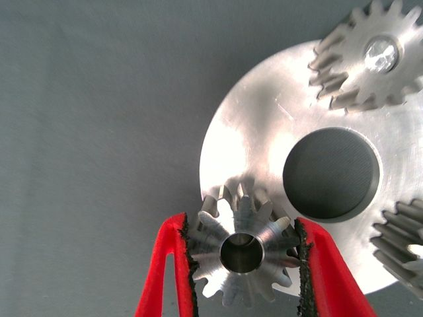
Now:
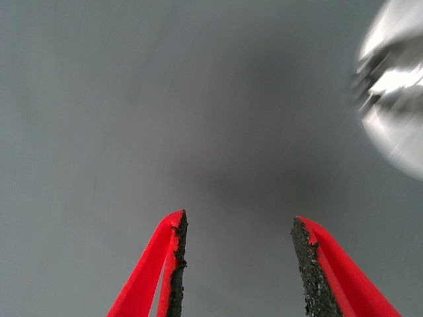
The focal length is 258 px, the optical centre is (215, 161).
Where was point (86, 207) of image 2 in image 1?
out of view
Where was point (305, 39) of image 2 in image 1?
[166, 203]
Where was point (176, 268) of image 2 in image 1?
on the gripper
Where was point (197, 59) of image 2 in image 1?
[69, 252]
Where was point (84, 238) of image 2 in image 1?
out of view
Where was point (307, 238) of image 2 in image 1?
on the gripper
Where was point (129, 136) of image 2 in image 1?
out of view
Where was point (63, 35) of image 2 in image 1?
out of view
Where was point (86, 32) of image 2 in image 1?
out of view
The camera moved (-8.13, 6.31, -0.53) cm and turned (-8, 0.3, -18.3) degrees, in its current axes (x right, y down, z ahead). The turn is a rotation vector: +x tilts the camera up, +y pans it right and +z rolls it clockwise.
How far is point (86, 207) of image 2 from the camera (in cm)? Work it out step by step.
Match in image 1: out of view, so can't triangulate
Estimated depth ≈ 17.9 cm
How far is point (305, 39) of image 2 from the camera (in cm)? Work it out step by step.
Match in image 1: (166, 203)
Lens distortion: small
Corrected for the turn = (166, 203) rotated by (8, -0.3, 18.3) degrees = (160, 150)
Parallax in x = 160 - 305 = -145 px
Pixels from centre = 160 - 215 = -55 px
Depth = (focal length * move right - pixels from centre * move ahead) / parallax = (258 * (-8.13) - (-55) * (-0.53)) / (-145) = (-2097.54 - 29.15) / (-145) = -2126.69 / (-145) = 14.7 cm
